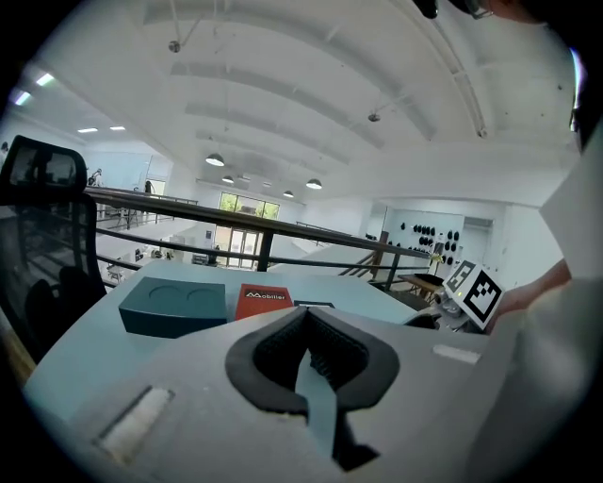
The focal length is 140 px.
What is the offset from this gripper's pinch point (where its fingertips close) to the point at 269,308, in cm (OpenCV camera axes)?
(-10.4, 15.2, 27.1)

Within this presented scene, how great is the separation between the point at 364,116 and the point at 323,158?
220.1 cm

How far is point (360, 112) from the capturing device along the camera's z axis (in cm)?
242.0

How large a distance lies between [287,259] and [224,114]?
179.70 inches

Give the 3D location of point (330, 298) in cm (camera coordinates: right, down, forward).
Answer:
(11.7, 26.5, 57.9)

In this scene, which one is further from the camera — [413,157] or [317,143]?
[317,143]

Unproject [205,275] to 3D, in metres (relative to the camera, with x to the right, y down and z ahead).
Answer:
(-0.399, 0.158, 0.506)

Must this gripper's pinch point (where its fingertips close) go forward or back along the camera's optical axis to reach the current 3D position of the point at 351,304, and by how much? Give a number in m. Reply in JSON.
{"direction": "forward", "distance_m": 0.453}

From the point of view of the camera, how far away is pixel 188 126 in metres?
3.067

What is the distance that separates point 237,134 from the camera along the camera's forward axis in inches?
145.44

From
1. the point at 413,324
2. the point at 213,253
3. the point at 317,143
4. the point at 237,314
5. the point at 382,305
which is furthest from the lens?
the point at 317,143

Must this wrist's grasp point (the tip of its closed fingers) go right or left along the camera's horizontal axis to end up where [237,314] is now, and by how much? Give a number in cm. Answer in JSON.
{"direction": "left", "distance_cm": 17.4}

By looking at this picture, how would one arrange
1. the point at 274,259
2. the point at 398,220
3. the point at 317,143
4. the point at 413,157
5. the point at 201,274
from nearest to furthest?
the point at 201,274 → the point at 274,259 → the point at 413,157 → the point at 317,143 → the point at 398,220

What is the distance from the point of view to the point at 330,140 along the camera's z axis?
3.669 metres

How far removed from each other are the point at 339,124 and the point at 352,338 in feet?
13.424

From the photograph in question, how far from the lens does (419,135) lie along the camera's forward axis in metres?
2.252

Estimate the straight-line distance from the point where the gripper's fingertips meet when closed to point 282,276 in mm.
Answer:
623

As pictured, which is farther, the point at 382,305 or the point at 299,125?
the point at 299,125

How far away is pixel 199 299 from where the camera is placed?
0.278 metres

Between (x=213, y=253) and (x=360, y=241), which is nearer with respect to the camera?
(x=213, y=253)

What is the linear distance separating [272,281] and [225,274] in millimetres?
215

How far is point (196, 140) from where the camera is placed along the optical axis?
3.759 m

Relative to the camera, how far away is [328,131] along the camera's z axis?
3.320 m

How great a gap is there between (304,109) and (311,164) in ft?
8.068

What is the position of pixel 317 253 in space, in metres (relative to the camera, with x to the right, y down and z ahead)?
(0.259, 0.298, 2.632)

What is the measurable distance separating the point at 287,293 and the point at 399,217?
5.449m

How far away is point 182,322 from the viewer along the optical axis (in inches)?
8.23
